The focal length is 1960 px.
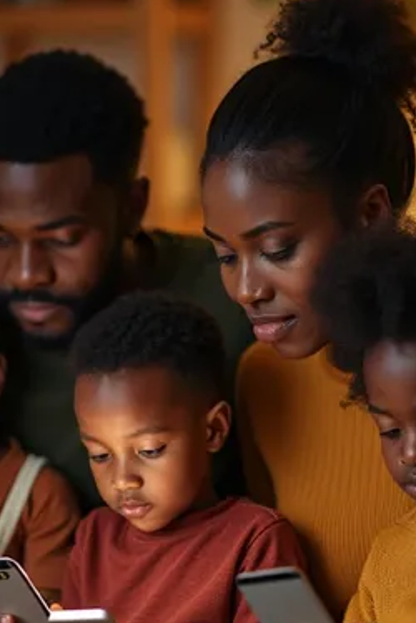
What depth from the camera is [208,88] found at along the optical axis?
5.34m

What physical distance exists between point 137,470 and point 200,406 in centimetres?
11

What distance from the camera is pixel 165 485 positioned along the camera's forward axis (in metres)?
2.18

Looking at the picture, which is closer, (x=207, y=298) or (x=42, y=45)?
(x=207, y=298)

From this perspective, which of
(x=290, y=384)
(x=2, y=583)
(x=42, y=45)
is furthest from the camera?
(x=42, y=45)

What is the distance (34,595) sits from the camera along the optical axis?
2002mm

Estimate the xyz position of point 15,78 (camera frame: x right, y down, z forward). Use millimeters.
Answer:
(-252, -305, 2581)

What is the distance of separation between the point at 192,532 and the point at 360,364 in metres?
0.30

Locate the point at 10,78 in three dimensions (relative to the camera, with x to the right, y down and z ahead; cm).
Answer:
(-26, -31, 259)

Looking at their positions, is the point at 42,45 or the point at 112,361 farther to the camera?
the point at 42,45

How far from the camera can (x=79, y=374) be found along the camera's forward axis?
2237mm

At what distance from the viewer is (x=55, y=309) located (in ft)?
8.08

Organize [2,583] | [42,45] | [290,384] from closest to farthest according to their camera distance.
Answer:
[2,583]
[290,384]
[42,45]

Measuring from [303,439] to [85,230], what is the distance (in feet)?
1.28

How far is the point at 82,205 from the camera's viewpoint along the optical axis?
2460 mm

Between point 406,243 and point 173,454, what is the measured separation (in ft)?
1.24

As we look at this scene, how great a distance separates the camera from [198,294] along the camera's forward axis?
8.39ft

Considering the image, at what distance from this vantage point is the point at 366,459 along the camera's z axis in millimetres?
2274

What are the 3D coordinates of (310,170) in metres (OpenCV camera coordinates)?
(0.11, -0.16, 2.20)

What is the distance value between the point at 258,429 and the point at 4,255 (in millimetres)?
394

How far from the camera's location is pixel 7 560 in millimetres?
1973

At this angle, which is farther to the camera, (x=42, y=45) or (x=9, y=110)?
(x=42, y=45)

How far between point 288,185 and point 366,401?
30cm
